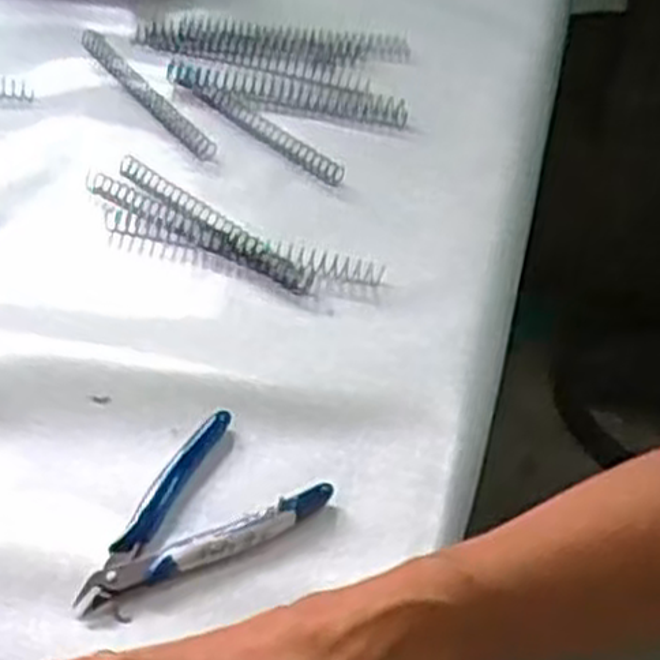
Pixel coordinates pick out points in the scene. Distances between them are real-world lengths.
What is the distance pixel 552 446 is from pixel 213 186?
1.14m

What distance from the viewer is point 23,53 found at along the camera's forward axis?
2.478ft

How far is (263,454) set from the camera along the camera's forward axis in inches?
18.89

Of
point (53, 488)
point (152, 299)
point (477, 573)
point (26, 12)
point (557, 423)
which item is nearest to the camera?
point (477, 573)

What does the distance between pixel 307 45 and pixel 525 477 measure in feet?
3.42

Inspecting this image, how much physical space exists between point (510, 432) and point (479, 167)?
3.427ft

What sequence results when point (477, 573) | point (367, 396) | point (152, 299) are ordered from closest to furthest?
point (477, 573) → point (367, 396) → point (152, 299)

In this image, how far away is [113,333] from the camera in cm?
54.4

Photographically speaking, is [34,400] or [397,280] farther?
[397,280]

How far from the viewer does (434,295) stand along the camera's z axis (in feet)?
1.87

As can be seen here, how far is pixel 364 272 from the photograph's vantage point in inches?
22.77

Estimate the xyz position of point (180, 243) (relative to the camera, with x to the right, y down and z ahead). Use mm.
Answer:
(-86, -49, 603)

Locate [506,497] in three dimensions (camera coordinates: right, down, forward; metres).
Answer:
(0.272, 0.263, 1.644)

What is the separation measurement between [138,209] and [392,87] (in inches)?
8.31

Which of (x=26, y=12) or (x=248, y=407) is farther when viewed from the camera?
(x=26, y=12)

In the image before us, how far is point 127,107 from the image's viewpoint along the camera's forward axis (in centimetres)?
70.4

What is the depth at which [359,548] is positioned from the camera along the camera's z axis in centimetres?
44.4

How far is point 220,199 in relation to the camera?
0.64 metres

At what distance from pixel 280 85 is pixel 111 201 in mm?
168

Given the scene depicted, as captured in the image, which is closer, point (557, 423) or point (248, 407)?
point (248, 407)

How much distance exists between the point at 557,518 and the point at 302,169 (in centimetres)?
36.5

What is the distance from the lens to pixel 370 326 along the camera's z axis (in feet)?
1.81

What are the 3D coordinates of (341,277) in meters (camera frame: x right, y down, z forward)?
(0.005, -0.027, 0.577)
